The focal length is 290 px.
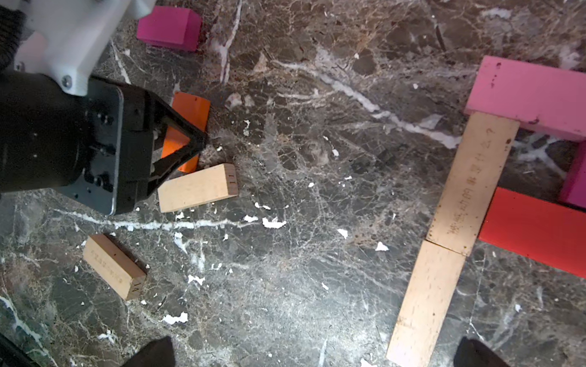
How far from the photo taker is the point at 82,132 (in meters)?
0.163

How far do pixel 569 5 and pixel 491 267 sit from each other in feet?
0.473

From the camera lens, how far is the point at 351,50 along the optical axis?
20.6 centimetres

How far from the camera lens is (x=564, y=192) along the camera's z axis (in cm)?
14.5

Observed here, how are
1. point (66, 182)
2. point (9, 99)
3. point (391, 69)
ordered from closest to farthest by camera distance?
point (9, 99)
point (66, 182)
point (391, 69)

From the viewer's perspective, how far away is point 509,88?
5.97 inches

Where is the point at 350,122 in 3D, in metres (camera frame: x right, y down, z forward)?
(0.042, -0.040, 0.206)

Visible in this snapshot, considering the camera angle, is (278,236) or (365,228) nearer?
(365,228)

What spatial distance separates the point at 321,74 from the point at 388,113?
5.8cm

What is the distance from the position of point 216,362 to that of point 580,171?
28.6 centimetres

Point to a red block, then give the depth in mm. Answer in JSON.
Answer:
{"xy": [555, 236], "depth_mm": 141}

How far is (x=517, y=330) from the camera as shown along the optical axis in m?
0.160

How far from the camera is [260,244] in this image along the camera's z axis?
237 mm

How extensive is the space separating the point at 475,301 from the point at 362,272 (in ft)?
0.233

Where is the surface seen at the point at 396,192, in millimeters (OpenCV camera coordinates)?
(70, 6, 191)

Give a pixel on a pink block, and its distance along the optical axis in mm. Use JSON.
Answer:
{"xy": [537, 102], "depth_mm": 146}

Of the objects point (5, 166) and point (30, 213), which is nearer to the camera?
point (5, 166)

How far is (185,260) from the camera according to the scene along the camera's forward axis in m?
0.272

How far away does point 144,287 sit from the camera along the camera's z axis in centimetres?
29.4
